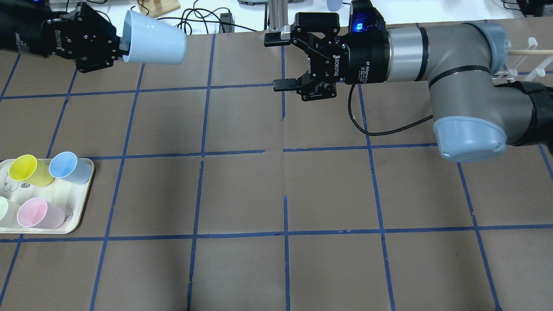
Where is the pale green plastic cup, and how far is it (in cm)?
(10, 220), 77.5 cm
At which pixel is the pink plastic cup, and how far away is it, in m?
(33, 212), 0.801 m
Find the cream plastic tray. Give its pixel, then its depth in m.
(68, 189), 0.866 m
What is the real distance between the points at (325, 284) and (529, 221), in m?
0.546
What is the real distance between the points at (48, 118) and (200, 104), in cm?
50.4
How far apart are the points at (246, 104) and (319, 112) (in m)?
0.228
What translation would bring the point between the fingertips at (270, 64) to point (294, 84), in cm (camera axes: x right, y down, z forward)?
3.9, 2.4, 3.1
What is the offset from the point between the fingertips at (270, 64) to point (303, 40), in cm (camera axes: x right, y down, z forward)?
4.7, -1.7, -5.4
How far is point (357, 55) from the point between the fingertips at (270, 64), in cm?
13.3
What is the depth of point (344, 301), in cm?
71.3
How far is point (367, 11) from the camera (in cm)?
45.6
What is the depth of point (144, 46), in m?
0.442
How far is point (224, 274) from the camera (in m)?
0.750
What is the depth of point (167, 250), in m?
0.781
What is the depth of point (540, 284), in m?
0.709
